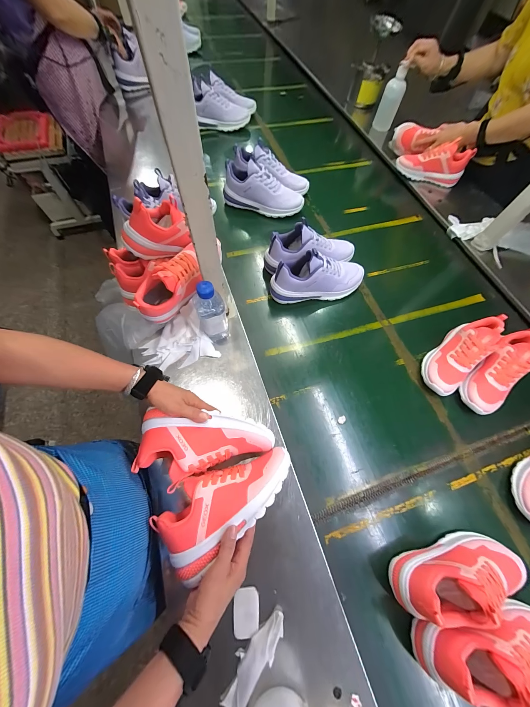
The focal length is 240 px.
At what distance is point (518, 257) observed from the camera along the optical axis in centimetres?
74.8

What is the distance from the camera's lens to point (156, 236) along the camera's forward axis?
1.614ft

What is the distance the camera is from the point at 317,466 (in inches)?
19.73

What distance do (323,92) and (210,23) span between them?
35.36 inches

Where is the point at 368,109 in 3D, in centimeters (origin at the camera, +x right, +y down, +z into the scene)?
(45.6, -107.6, 104.8)

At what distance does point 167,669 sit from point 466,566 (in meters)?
0.45

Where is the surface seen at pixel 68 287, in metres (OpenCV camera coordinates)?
(-1.171, -0.392, 1.421)

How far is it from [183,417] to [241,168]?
2.519 feet

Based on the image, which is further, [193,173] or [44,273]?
[44,273]

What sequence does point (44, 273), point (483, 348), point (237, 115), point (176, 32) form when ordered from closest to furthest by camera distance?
point (176, 32) → point (483, 348) → point (237, 115) → point (44, 273)

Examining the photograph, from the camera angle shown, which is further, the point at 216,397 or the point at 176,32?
the point at 216,397

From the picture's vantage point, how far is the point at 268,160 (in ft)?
2.48

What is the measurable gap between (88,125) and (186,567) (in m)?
1.40

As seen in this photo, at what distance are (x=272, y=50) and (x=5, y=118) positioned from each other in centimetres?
143.0

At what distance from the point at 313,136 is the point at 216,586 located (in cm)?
160.3

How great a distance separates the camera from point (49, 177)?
4.067 feet

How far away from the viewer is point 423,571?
1.268ft

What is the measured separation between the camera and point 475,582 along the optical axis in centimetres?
35.9

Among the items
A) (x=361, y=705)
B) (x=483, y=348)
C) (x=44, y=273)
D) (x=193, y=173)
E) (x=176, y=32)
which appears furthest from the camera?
(x=44, y=273)

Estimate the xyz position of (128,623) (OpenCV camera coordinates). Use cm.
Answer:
(-19.4, 38.2, 33.7)

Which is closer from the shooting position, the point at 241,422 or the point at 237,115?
the point at 241,422

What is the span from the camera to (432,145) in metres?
0.84

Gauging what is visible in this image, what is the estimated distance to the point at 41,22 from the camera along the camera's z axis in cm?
70.9
